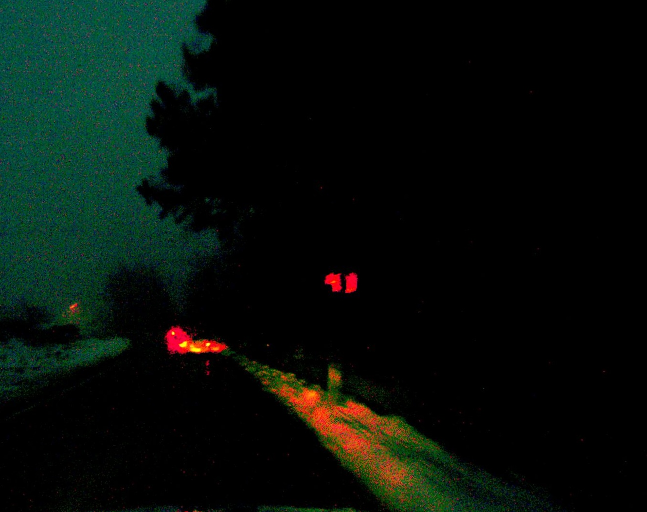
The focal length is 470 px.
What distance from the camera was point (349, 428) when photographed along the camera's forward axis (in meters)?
6.57

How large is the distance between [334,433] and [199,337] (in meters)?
17.3

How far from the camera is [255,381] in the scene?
1310 centimetres

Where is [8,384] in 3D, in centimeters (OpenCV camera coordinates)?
(-800, 317, 1042)

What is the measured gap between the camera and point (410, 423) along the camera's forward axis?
6.82 metres

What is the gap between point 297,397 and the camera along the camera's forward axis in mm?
9463

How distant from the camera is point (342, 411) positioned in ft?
26.6

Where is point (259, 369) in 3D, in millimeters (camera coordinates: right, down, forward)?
(-2096, 3746, 15361)

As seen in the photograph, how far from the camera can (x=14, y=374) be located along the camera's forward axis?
41.8 feet

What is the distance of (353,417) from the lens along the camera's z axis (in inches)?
305

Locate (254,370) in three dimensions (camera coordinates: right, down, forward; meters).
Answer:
(-2.34, 3.89, 15.88)

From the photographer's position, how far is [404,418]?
23.3 ft

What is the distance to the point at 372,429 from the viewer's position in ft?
22.1
